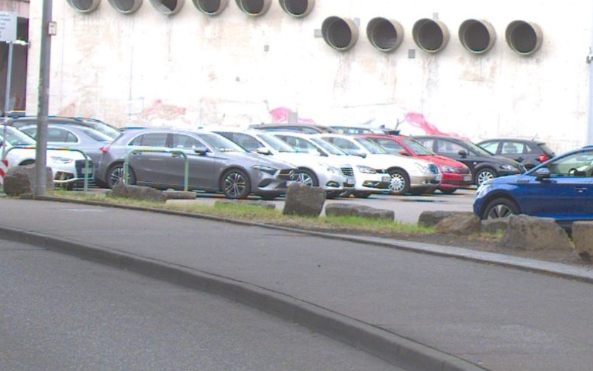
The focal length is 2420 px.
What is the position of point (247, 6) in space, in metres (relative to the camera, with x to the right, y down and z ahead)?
(-1.55, -5.68, 77.49)

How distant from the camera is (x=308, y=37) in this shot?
7683cm

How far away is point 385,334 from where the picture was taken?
15.4 m

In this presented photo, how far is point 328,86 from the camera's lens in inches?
3015

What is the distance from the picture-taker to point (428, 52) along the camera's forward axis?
7534 cm

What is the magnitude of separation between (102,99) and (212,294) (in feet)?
196

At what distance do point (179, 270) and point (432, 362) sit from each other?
8118 mm

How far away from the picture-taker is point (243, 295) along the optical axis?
1989 centimetres

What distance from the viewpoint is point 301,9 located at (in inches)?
3030

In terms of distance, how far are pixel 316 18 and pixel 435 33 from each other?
13.3ft

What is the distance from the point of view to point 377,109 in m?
76.0

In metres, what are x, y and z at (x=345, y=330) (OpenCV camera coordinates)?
(0.34, 0.98, 16.52)

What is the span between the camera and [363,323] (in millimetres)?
16120

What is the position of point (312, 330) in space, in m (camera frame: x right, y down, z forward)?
(0.11, 1.00, 16.76)

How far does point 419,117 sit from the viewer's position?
2969 inches

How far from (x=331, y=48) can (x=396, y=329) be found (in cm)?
6139
